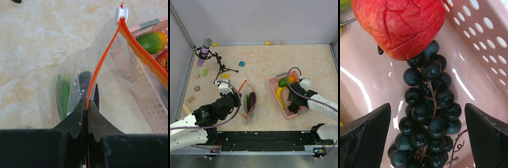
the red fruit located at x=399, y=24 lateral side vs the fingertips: left
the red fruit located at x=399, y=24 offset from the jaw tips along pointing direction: 0.5 inches
